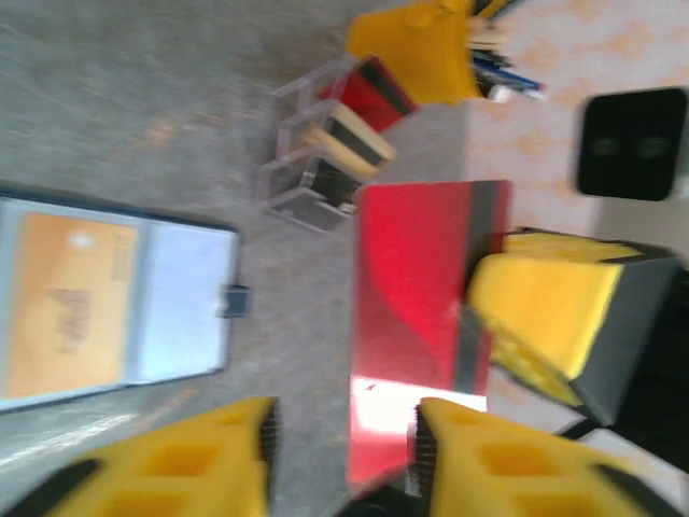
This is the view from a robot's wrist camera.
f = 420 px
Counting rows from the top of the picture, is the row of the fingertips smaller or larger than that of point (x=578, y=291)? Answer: larger
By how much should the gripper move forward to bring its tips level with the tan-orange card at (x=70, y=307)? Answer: 4.2 in
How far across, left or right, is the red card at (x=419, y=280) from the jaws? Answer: right by 0.8 in
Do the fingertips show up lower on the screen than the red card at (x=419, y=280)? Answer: yes
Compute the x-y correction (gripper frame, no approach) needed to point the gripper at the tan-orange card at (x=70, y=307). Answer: left by 5.3 in, down by 1.6 in
